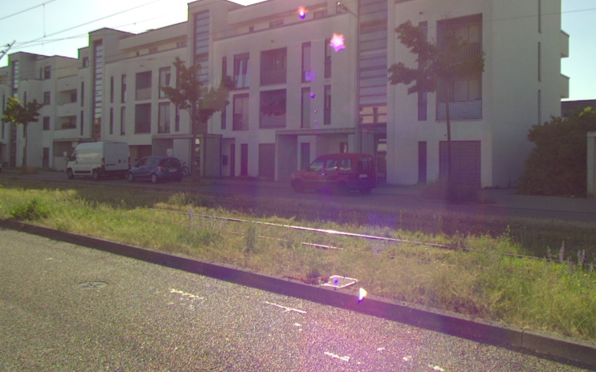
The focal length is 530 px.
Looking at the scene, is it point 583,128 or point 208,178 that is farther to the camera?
point 208,178

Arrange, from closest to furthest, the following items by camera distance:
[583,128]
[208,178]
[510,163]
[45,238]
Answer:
[45,238], [583,128], [510,163], [208,178]

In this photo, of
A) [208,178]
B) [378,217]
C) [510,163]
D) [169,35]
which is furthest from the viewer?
[169,35]

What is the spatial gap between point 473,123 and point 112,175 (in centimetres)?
2287

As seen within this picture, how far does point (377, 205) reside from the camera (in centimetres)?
1654

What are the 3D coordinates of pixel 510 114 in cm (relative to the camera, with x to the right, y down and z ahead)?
(1105, -363, 2678)

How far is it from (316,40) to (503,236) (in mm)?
24225

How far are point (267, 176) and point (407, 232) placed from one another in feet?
82.4

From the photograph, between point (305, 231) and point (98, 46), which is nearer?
point (305, 231)

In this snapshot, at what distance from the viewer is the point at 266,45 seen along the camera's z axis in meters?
35.0

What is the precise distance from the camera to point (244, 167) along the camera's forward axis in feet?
121

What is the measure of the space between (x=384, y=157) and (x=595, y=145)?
38.2ft

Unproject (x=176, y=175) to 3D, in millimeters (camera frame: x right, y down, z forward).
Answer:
(-7066, -628, 31111)

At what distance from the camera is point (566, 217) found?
13829 mm

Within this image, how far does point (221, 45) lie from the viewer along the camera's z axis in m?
38.0

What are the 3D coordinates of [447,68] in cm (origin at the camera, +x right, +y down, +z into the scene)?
(541, -412, 1863)

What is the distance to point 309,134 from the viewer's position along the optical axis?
28.5m

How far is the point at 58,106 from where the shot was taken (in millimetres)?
59149

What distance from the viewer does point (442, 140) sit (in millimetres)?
26761

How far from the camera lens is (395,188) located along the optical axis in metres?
25.2

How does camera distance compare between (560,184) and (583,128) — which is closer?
(560,184)

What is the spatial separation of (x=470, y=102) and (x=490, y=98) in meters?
1.09

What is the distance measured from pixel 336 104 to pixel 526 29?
1143 centimetres
